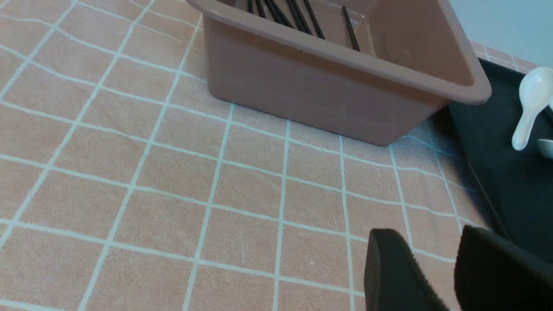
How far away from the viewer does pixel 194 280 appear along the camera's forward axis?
0.695 feet

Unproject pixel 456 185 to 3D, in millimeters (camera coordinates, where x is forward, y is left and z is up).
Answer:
(339, -154, -22)

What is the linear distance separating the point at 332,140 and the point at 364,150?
0.029 m

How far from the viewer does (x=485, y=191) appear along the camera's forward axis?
0.310 m

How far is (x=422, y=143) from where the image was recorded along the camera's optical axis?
365 mm

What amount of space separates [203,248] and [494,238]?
0.520 ft

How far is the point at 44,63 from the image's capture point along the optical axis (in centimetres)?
27.9

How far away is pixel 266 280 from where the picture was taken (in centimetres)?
22.4

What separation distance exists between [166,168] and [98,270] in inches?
3.02

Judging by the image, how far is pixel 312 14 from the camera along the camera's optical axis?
1.524 ft

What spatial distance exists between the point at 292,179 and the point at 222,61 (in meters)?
0.097

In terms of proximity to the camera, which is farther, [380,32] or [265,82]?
[380,32]

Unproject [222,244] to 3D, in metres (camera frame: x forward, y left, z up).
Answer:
(0.231, 0.033, -0.050)

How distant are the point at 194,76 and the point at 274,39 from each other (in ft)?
0.350

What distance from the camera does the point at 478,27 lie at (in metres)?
0.558

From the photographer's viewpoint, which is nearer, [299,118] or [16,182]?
[16,182]

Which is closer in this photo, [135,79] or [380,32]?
[135,79]

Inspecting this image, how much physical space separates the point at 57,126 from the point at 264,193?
14.0 centimetres

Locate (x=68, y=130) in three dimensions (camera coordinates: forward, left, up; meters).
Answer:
(0.251, 0.134, 0.019)

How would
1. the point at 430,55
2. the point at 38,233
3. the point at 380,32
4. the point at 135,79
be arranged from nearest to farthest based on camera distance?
the point at 38,233 < the point at 135,79 < the point at 430,55 < the point at 380,32

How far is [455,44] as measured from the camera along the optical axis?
1.062ft

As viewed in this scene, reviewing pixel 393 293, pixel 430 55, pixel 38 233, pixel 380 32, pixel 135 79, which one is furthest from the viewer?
pixel 380 32

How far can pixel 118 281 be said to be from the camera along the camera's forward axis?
0.199 metres
